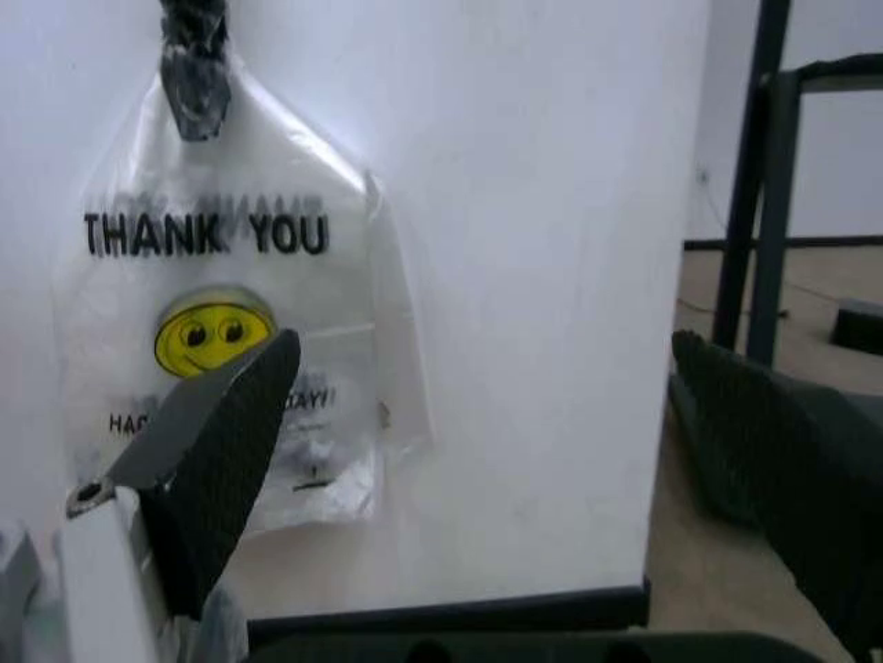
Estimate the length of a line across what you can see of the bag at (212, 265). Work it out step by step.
Actual span ≈ 33.7 cm
Edges: (54, 278), (396, 251)
Apparent span = √((396 - 54)² + (278 - 251)²) = 343 px
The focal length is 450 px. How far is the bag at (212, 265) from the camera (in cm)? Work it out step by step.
Distance = focal length × actual span / apparent span = 450 × 33.7 / 343 = 44.2 cm
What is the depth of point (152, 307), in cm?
43.5
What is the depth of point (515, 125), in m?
0.47
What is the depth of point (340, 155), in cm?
44.5
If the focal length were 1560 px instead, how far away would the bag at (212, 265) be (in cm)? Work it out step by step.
Distance = focal length × actual span / apparent span = 1560 × 33.7 / 343 = 153.3 cm
